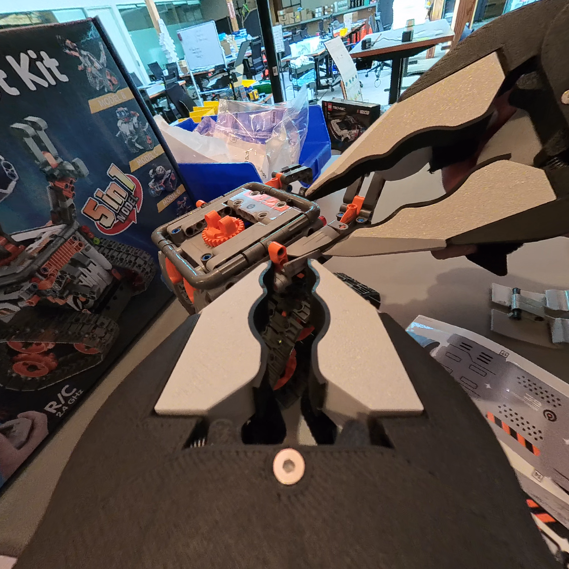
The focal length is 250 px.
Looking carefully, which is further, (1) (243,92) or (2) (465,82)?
(1) (243,92)

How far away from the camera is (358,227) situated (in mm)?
136

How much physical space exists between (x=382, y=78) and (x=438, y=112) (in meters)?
5.659

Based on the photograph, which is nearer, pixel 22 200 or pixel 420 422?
pixel 420 422

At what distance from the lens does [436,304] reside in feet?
0.759

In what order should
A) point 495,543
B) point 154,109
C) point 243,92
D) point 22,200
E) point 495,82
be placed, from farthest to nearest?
point 154,109 → point 243,92 → point 22,200 → point 495,82 → point 495,543

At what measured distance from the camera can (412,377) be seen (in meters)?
0.069

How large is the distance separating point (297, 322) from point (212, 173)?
241mm

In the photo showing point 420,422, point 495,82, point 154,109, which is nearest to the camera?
point 420,422

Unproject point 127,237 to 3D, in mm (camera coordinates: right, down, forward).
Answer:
(-148, -44, 247)

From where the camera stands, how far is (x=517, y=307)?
0.199 m

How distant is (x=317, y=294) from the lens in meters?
0.104

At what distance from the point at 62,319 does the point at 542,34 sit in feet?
1.080

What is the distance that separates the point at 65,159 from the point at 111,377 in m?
0.188

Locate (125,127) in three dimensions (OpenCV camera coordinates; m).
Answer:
(-0.142, -0.141, 0.237)

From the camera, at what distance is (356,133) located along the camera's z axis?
4.838ft

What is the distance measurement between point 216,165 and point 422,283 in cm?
26.2

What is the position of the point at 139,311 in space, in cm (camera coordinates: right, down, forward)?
(-14.9, 2.9, 26.7)

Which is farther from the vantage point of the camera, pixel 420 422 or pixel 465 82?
pixel 465 82

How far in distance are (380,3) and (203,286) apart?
741.4cm

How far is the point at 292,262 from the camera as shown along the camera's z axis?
148mm

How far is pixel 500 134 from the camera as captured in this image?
4.75 inches

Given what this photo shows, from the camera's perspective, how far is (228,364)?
2.94 inches
